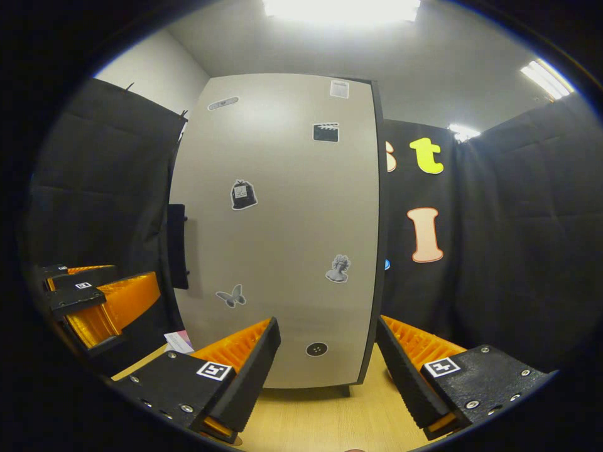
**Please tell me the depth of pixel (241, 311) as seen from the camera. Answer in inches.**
8.7

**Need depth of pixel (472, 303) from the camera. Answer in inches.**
24.2

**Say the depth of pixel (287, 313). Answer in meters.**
0.230

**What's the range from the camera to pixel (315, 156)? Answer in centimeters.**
24.3

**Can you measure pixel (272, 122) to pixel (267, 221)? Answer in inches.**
6.0

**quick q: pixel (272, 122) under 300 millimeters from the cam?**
yes

